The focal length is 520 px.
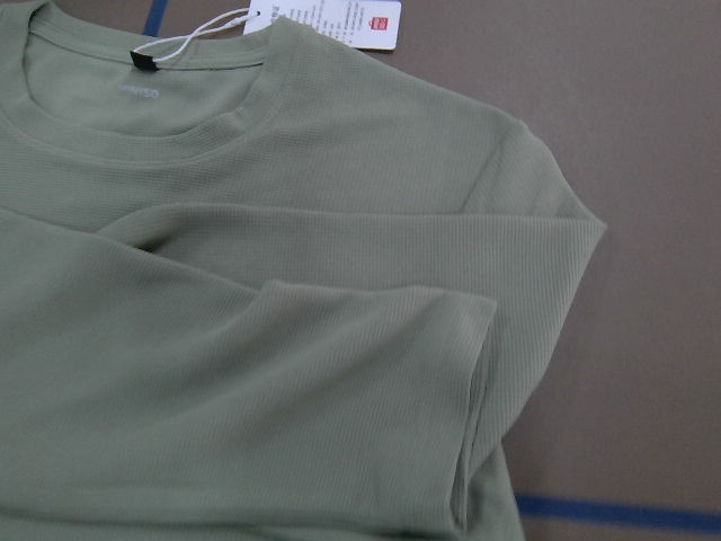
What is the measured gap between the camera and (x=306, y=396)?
10.35 inches

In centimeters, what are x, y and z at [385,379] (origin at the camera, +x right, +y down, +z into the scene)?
(1.2, 5.6, 26.6)

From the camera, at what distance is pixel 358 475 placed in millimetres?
249

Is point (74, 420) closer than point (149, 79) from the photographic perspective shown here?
Yes

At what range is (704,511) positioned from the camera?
9.59 inches

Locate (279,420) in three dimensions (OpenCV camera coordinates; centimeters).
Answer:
(-4.1, 7.6, 25.9)

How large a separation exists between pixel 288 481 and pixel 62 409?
121 mm

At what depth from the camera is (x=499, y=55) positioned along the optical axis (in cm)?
33.1

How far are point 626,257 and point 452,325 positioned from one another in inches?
4.13

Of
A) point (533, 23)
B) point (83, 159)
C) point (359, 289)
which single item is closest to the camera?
point (359, 289)

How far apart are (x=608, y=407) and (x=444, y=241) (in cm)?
11.8

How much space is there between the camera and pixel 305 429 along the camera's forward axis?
0.257 meters

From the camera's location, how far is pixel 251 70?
330 mm

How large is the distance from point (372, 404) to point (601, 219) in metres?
0.165

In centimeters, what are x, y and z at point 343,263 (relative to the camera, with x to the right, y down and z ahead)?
(-1.0, -0.3, 28.7)

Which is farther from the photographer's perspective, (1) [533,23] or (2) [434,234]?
(1) [533,23]

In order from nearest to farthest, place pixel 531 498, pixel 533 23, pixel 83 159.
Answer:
pixel 531 498, pixel 83 159, pixel 533 23

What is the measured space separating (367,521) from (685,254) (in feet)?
0.721

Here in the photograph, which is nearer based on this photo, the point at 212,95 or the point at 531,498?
the point at 531,498

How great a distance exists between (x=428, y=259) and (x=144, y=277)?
0.508ft

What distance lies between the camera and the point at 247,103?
1.056 feet

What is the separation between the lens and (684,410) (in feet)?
0.849

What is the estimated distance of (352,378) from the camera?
0.266 m
